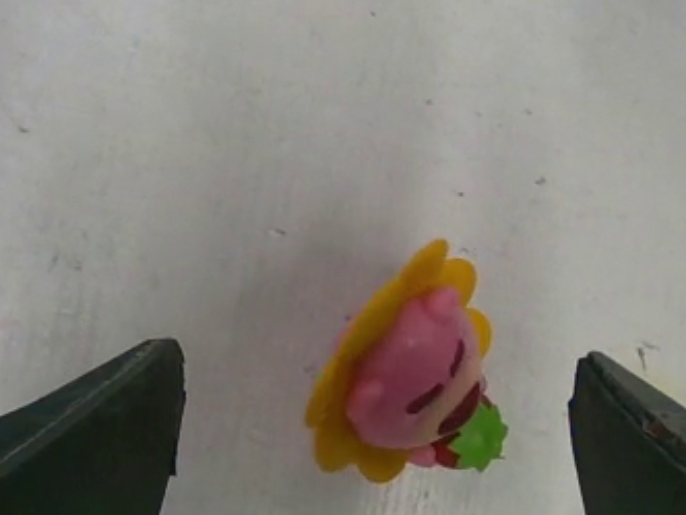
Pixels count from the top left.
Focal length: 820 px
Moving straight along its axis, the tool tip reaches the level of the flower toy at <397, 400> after 0.006 metres.
